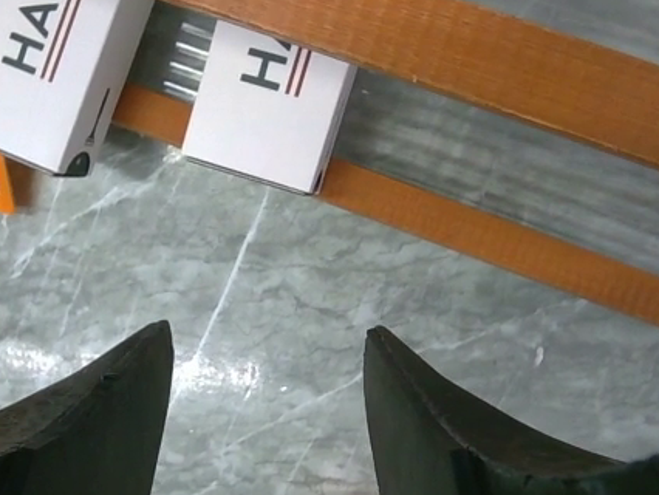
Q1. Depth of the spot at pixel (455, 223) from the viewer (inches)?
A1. Close to 10.9 in.

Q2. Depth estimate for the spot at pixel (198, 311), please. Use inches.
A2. 12.5 in, roughly.

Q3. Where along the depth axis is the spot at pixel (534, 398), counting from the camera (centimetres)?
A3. Depth: 30.6 cm.

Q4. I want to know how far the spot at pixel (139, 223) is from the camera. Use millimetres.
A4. The spot at pixel (139, 223) sits about 314 mm away.

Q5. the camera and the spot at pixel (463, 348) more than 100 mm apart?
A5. Yes.

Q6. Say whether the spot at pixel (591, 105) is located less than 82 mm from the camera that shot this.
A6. No.

